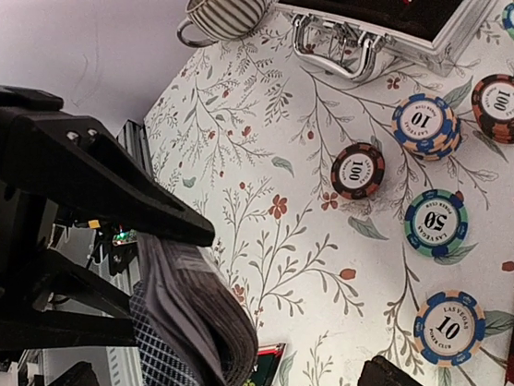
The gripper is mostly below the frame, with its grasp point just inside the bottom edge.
Q1. I need to line up with the striped mug. How far sideways? [m] Count right as positive.
A1. -0.003

Q2. How far must the jaws travel forward to reach the level of the striped mug? [m]
A2. 0.338

